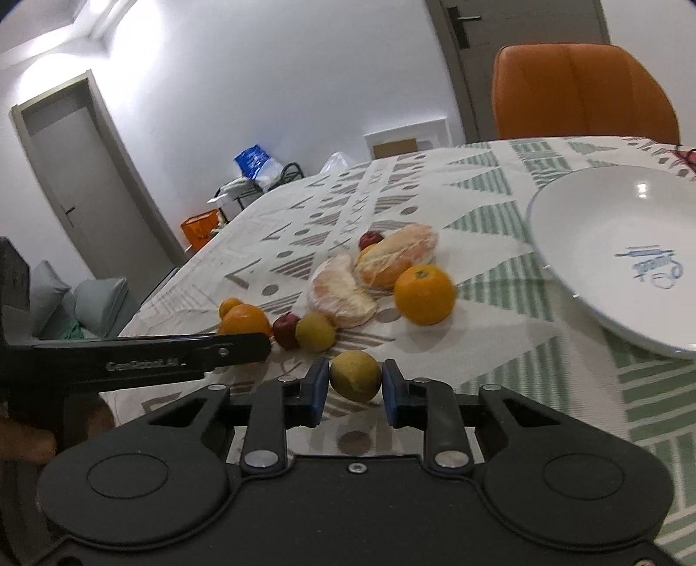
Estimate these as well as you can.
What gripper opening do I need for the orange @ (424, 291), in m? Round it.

0.04 metres.

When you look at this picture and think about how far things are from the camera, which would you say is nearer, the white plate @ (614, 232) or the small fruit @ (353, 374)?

The small fruit.

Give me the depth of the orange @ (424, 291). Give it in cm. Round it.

19 centimetres.

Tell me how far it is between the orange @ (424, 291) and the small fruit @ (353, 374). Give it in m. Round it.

0.08 metres.

